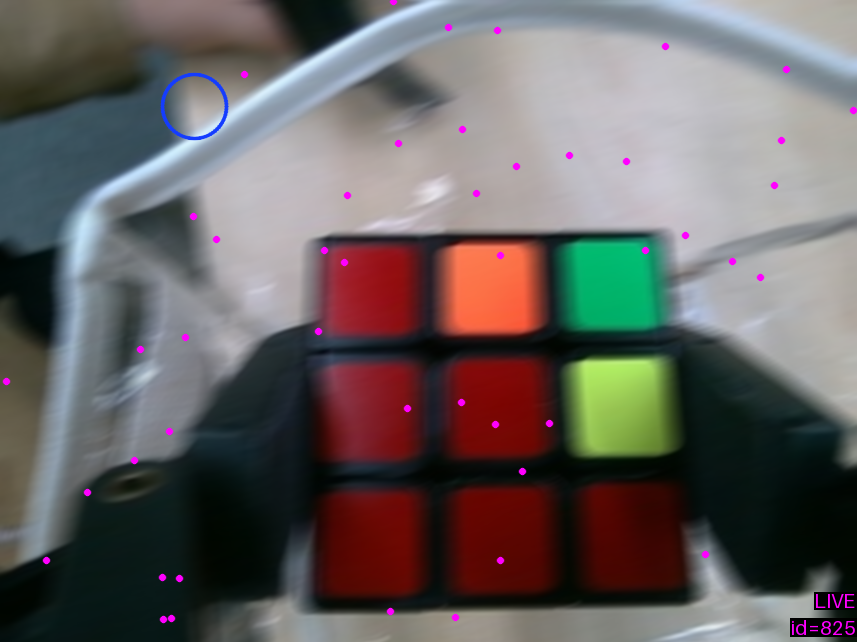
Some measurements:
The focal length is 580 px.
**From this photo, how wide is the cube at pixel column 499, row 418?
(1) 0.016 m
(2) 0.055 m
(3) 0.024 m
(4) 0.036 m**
2

